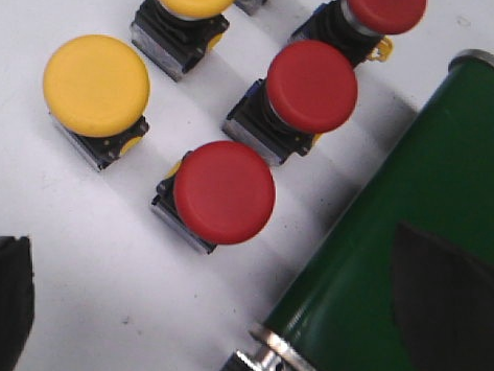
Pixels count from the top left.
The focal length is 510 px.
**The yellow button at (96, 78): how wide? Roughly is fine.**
4 cm

